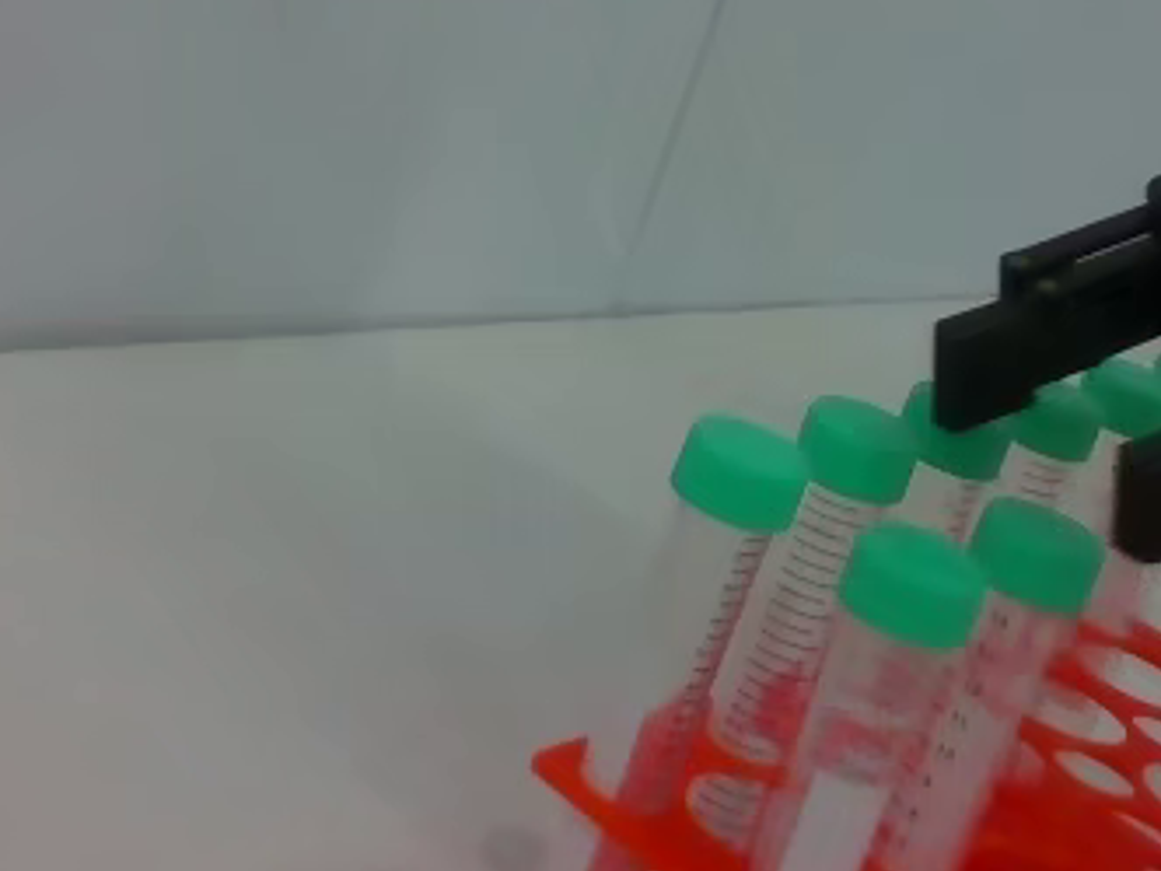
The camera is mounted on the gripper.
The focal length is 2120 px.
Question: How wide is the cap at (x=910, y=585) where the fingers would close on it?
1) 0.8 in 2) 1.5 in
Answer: 1)

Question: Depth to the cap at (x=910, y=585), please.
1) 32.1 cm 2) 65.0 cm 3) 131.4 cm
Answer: 1)

